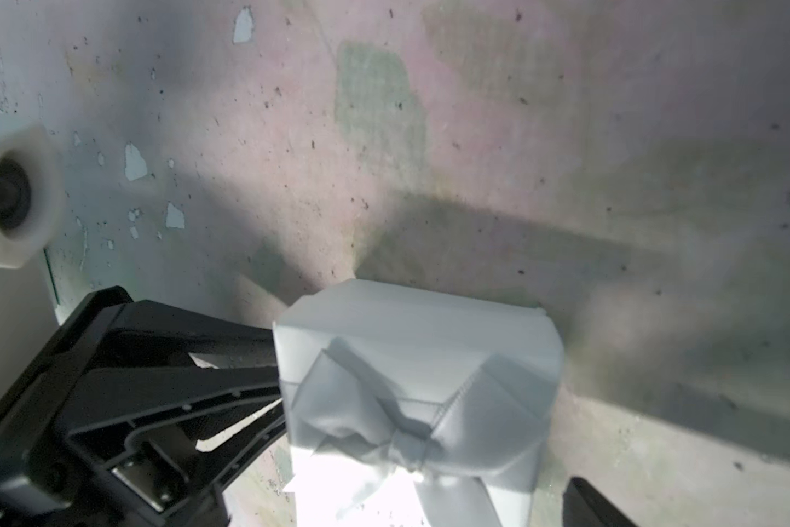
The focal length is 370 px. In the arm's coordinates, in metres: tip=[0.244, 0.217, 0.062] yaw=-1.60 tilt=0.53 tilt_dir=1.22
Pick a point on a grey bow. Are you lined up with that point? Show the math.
Grey bow: pixel (410, 450)
Where the gripper would land: (396, 483)
Offset right in the image ≈ 0.005 m
Offset up in the image ≈ 0.011 m
Image right, in the arm's axes = (cos(yaw), sin(yaw)) = (cos(-1.60), sin(-1.60)) = (-0.029, -1.000)
Image up, in the arm's axes = (-sin(yaw), cos(yaw)) = (1.000, -0.029)
Move = offset right * image right + offset up * image up = 0.005 * (-0.029, -1.000) + 0.011 * (1.000, -0.029) = (0.011, -0.005) m
Target = tip + move = (0.244, 0.217) + (0.011, -0.005) = (0.255, 0.212) m
Distance to move = sqrt(0.011^2 + (-0.005)^2) = 0.012 m
Lined up (within 0.02 m)? 0.012 < 0.02, so yes
